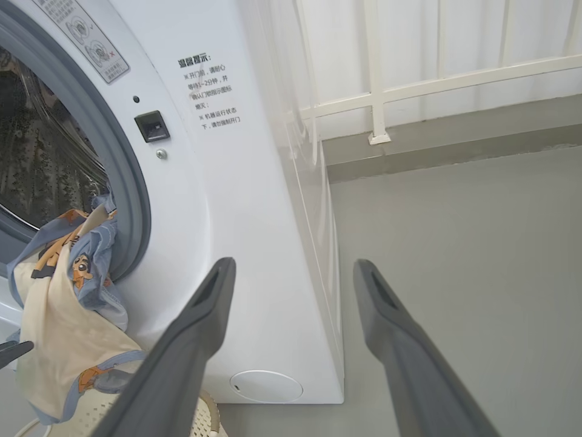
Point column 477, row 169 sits 87.1 cm from the camera.
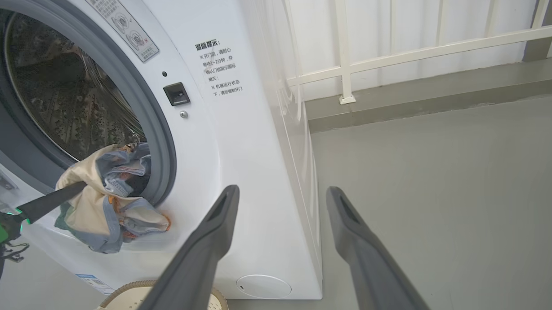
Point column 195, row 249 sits 6.6 cm from the camera.
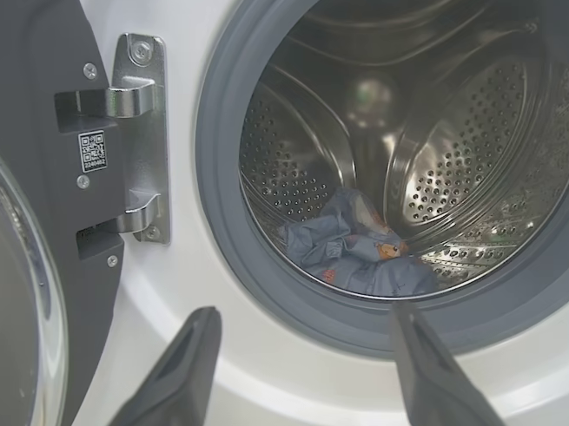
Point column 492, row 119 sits 55.2 cm from the camera.
